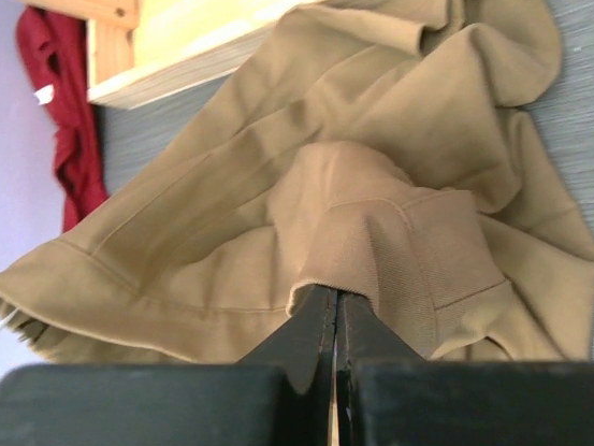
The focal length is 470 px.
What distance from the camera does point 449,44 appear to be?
0.864 ft

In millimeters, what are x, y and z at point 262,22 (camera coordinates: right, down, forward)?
(-27, -165, 389)

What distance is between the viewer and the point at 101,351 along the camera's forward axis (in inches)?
10.88

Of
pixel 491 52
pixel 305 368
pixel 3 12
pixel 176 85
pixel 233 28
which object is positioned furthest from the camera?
pixel 3 12

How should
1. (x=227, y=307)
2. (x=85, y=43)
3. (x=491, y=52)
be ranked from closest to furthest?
(x=491, y=52), (x=227, y=307), (x=85, y=43)

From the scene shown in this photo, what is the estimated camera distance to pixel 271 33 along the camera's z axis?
370 millimetres

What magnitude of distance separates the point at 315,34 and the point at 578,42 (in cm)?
18.5

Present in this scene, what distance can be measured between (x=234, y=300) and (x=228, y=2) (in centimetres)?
33.2

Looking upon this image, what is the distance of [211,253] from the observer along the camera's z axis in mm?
343

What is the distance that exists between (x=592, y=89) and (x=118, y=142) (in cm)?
56.4

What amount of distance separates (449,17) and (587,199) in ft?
0.476

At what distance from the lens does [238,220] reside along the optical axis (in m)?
0.356

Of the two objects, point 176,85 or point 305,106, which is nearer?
point 305,106

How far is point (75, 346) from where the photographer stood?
27.0cm

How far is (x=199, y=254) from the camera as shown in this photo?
1.104 feet

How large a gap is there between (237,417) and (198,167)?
0.309 m

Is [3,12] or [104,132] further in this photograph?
[3,12]

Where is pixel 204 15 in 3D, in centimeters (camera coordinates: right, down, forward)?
(-9.8, -22.4, 51.6)

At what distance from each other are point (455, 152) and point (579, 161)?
75 mm

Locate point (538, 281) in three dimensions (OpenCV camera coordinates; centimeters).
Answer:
(14.9, 3.6, 27.0)

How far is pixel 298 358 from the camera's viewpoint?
0.082 m

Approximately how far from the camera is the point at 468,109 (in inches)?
10.68

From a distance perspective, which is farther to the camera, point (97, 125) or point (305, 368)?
point (97, 125)
